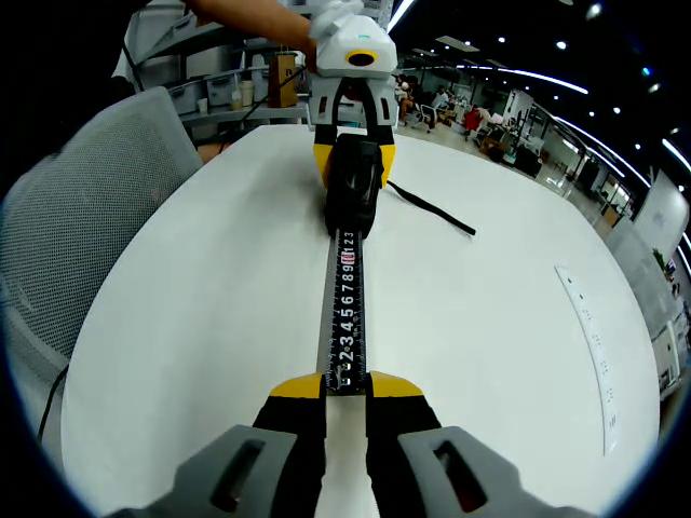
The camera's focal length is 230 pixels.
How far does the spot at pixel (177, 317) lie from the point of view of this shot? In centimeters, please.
13.7 cm

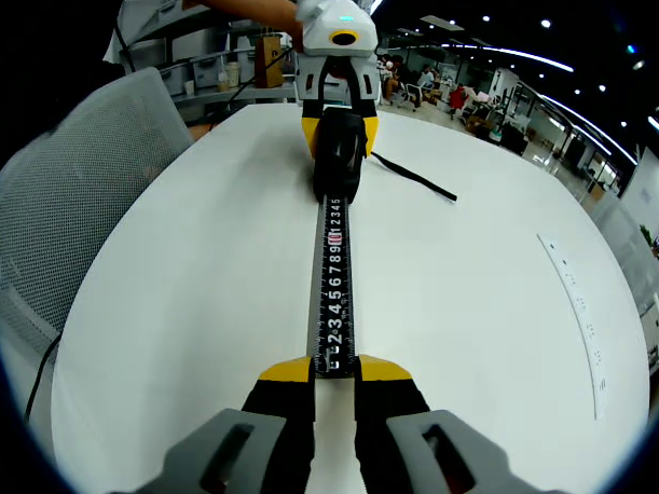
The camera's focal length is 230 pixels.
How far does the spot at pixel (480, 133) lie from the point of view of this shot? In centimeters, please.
345.0 cm

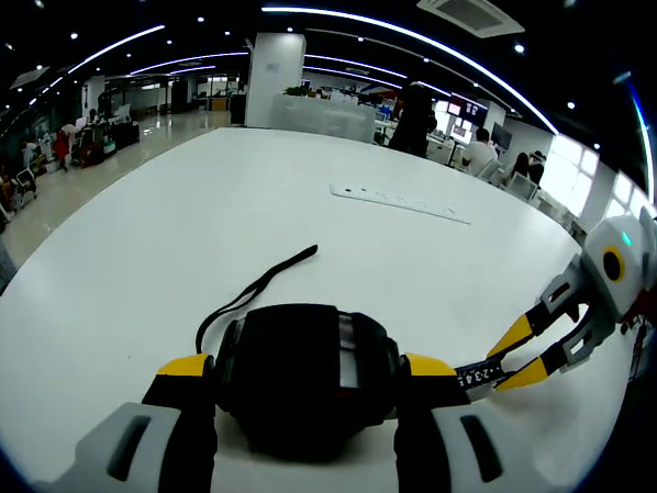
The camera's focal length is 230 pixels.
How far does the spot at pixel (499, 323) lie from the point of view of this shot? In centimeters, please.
21.5 cm

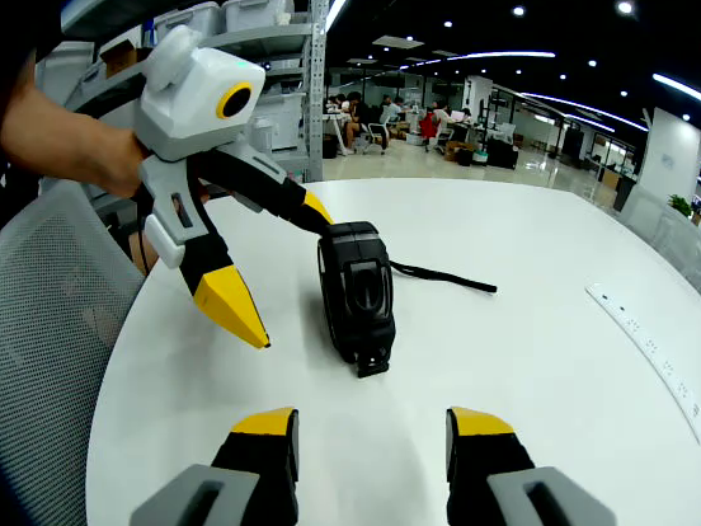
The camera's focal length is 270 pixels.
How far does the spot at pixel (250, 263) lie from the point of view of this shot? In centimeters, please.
31.4 cm

